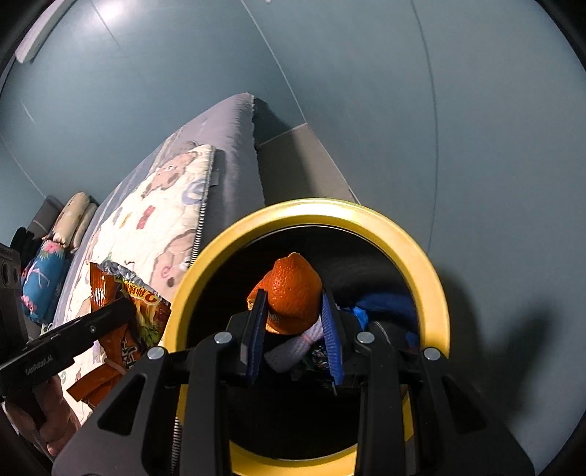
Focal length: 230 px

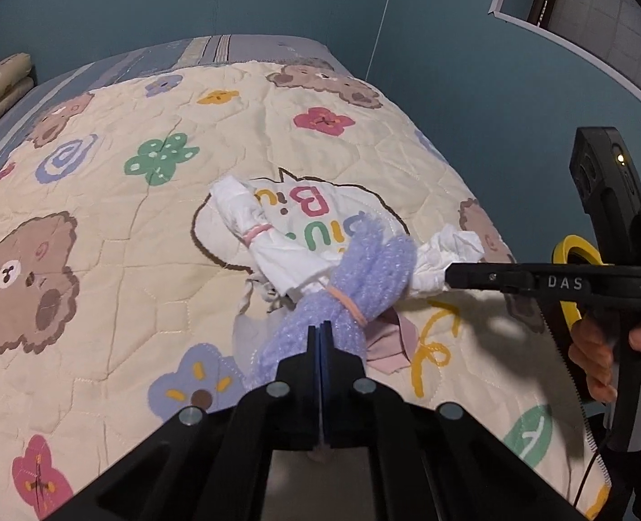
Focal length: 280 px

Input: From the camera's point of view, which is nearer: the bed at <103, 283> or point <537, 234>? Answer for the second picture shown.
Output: The bed at <103, 283>.
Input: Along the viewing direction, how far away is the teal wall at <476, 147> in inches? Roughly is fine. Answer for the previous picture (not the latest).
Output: 5 inches.
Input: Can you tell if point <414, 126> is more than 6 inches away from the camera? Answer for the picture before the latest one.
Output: Yep.
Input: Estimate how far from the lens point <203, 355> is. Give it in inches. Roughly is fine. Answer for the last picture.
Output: 7 inches.
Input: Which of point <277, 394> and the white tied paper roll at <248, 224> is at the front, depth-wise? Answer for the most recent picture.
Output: Point <277, 394>.
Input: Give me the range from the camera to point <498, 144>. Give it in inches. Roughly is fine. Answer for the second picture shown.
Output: 25 inches.
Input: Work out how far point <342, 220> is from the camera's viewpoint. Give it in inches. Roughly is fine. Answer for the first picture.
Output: 8 inches.
